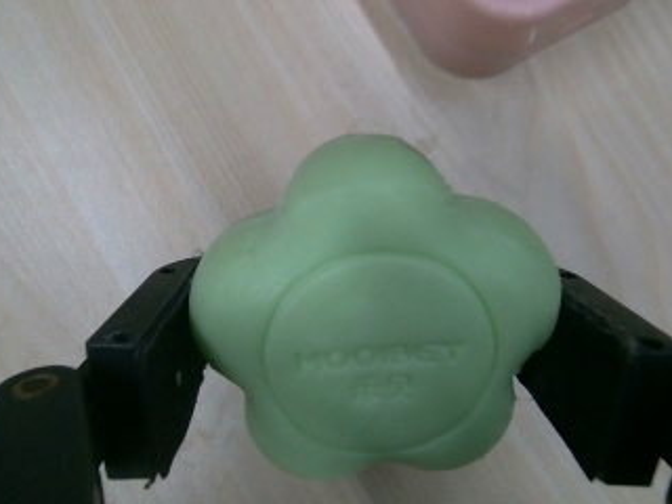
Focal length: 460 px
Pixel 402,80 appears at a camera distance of 15.1 centimetres.
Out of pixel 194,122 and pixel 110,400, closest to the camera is pixel 110,400.
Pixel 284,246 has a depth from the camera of 6.7 centimetres.
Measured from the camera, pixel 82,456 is 5.0 centimetres away.
